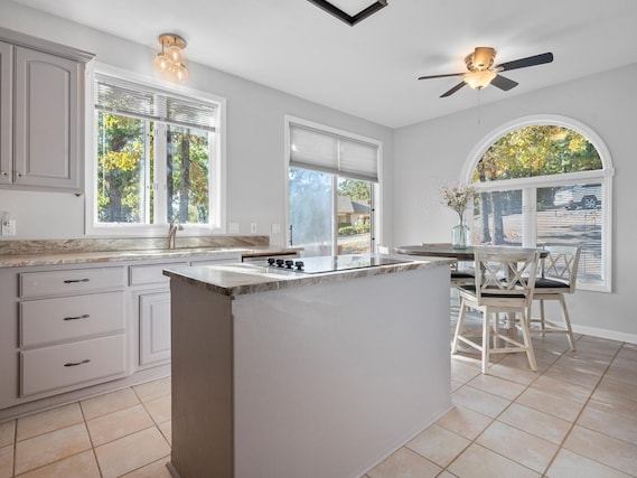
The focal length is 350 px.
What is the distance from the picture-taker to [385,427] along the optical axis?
1693 millimetres

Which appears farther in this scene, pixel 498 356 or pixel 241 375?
pixel 498 356

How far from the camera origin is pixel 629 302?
342 centimetres

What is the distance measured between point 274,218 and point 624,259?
3.45 m

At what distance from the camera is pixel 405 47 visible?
118 inches

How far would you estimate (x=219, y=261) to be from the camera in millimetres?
2744

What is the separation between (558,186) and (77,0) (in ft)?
15.2

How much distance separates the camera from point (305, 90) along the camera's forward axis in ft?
12.7

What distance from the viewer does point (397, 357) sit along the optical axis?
1.77 metres

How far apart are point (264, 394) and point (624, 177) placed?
3.99 m

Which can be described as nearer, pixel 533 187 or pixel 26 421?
pixel 26 421

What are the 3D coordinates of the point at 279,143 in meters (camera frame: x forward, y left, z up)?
(3.85, 0.44, 1.06)

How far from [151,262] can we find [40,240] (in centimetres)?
80

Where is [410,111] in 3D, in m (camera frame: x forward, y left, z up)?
(4.60, -1.20, 1.67)

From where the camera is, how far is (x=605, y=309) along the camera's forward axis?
140 inches

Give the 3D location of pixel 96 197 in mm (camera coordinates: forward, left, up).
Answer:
(2676, 1760, 328)

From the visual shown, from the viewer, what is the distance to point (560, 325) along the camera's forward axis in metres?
3.80

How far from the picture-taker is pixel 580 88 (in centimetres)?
367

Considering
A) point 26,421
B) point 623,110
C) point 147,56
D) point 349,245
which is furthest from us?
point 349,245

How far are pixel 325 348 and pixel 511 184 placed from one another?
3.70 m

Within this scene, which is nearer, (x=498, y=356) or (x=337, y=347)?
(x=337, y=347)

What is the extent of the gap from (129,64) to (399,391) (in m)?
3.11

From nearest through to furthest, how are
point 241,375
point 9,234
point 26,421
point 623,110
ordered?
point 241,375, point 26,421, point 9,234, point 623,110
